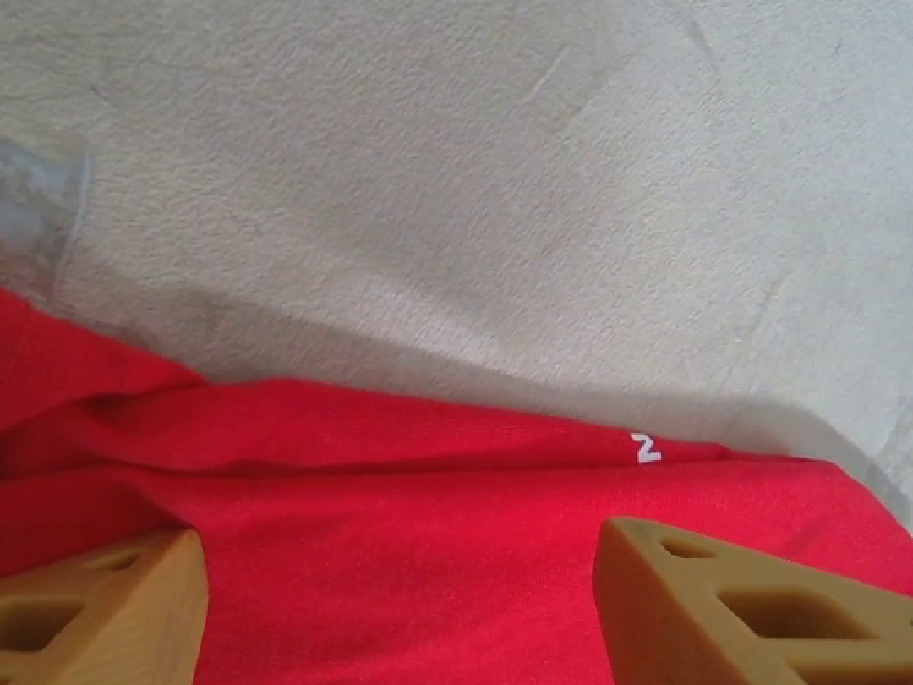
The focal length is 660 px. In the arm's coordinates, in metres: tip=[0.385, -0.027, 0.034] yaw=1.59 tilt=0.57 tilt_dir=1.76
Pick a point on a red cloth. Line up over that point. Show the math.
Red cloth: at (401, 543)
Where the gripper would land: (363, 516)
Error right in the image ≈ 0.007 m
Error up in the image ≈ -0.008 m
Image right, in the arm's axes = (cos(yaw), sin(yaw)) = (cos(1.59), sin(1.59)) = (-0.019, 1.000)
Image up, in the arm's axes = (-sin(yaw), cos(yaw)) = (-1.000, -0.019)
Move = error right × image right + error up × image up = 0.007 × (-0.019, 1.000) + (-0.008) × (-1.000, -0.019) = (0.008, 0.007) m
Goal = tip + move = (0.385, -0.027) + (0.008, 0.007) = (0.393, -0.020) m
Distance to move = √(0.008² + 0.007²) = 0.011 m
Lined up to begin with (within 0.02 m)? 0.011 < 0.02, so yes
